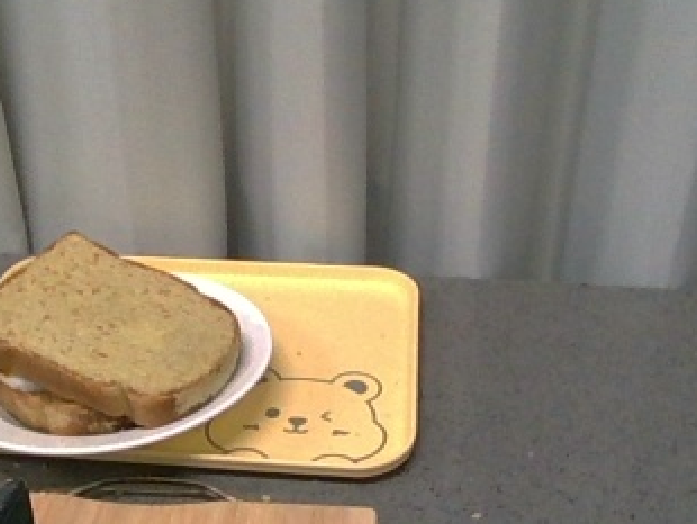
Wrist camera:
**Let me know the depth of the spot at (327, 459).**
Close to 51.1 cm.

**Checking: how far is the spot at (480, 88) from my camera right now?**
That's 65.2 cm.

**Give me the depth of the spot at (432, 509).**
Maybe 48.1 cm.

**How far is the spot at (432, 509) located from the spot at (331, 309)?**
About 21.4 cm.

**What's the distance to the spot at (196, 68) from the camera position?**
Depth: 65.8 cm.

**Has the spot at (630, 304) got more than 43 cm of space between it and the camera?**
yes

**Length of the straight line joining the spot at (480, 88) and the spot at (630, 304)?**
Roughly 20.0 cm.

